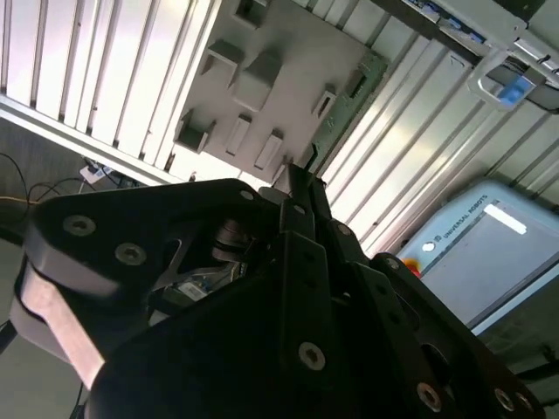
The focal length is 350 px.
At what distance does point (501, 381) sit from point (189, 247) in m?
0.092

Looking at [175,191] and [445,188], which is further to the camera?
[445,188]

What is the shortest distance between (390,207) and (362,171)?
0.076 metres

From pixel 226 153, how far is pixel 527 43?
34.3 centimetres

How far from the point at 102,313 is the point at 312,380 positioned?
4.4cm

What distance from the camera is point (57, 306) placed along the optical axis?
7.2cm

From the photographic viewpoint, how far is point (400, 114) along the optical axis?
438 mm

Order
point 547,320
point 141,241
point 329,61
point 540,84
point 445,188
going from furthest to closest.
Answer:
point 547,320
point 445,188
point 329,61
point 540,84
point 141,241

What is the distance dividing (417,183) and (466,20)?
281mm

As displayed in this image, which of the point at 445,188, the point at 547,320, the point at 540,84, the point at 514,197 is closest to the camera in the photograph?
the point at 540,84

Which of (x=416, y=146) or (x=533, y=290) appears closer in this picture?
(x=416, y=146)

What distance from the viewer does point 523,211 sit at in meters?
0.458

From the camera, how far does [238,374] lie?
0.063 meters

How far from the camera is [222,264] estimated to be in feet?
0.379

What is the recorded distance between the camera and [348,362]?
83mm

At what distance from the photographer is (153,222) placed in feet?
0.286

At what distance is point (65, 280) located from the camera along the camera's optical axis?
0.233ft

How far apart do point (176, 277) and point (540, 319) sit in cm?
216.6

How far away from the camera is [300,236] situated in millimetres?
103

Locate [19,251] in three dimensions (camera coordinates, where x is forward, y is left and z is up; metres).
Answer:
(1.693, 1.279, -0.223)

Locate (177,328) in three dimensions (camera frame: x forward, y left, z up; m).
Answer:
(0.066, 0.019, -0.023)

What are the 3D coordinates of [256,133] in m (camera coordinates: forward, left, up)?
(0.460, 0.029, 0.097)

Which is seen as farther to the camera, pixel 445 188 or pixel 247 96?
pixel 445 188
